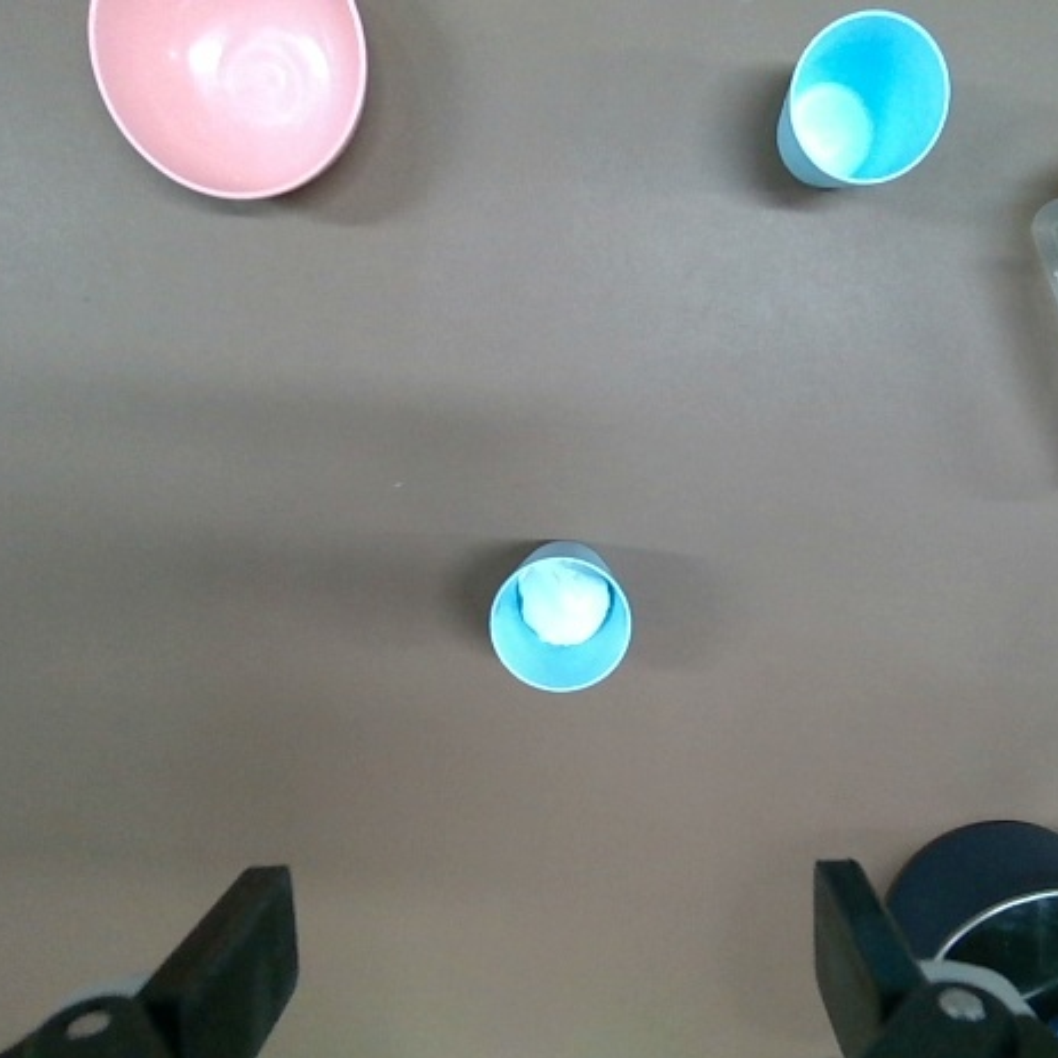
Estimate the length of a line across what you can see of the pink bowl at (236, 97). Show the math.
True size ≈ 12.7 cm
Edges: (103, 99), (362, 99)
Apparent size = 362 - 103 = 259 px
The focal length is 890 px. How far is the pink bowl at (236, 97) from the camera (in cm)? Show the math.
Depth = focal length · true size / apparent size = 890 · 12.7 / 259 = 43.6 cm
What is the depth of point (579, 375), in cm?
52.2
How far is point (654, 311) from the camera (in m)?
0.513
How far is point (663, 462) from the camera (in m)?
0.536
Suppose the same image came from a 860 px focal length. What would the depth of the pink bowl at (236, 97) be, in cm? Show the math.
Depth = focal length · true size / apparent size = 860 · 12.7 / 259 = 42.2 cm
